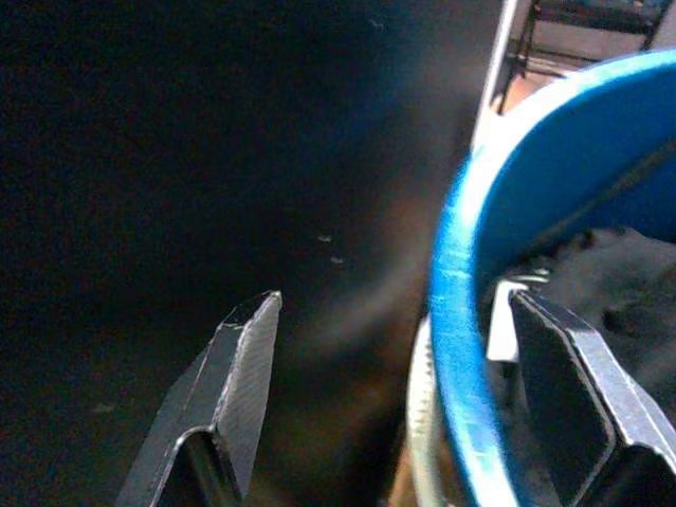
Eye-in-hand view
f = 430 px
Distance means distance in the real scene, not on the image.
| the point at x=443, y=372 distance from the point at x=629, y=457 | 0.07 meters |
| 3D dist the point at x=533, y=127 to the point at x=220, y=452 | 0.18 meters |
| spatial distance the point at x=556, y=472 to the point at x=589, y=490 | 0.01 meters |
